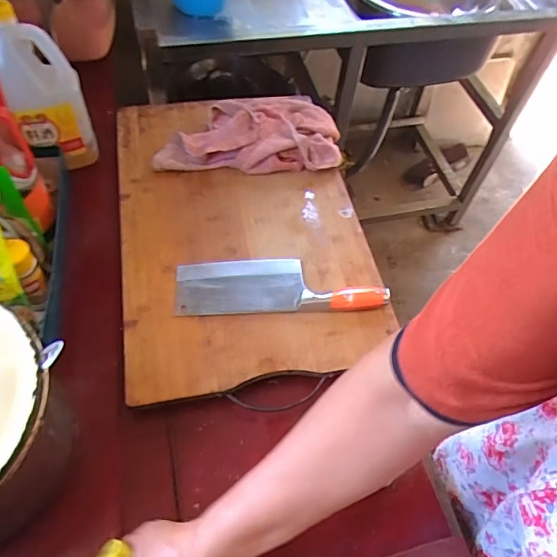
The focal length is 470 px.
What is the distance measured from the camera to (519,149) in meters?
1.70

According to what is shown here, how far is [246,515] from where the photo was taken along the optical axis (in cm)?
38.5

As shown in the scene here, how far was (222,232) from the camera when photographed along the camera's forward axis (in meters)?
0.70

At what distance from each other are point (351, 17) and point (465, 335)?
0.87 m

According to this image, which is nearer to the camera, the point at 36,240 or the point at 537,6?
the point at 36,240

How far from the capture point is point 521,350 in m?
0.26

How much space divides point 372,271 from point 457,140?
1269 mm

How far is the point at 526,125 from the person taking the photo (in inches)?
64.73

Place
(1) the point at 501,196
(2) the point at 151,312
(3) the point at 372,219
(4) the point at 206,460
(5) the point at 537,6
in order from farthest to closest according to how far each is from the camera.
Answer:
1. (1) the point at 501,196
2. (3) the point at 372,219
3. (5) the point at 537,6
4. (2) the point at 151,312
5. (4) the point at 206,460

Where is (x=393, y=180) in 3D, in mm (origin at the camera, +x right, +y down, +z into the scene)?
(400, -341, 1616)

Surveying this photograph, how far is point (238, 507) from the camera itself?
0.39m

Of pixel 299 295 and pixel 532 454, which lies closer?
pixel 532 454

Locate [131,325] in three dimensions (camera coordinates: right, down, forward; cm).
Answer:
(-19.1, 6.1, 60.4)

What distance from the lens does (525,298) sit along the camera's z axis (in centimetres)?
23.8

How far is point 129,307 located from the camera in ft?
2.02

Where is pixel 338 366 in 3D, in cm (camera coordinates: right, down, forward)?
(7.7, 11.3, 59.8)

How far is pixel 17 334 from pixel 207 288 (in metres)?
0.26

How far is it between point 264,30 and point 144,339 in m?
0.66

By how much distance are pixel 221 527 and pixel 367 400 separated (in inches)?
6.55

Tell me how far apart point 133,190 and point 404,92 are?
2.918 ft

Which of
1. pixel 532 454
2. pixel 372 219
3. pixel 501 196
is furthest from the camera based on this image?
pixel 501 196

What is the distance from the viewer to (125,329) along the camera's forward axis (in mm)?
601
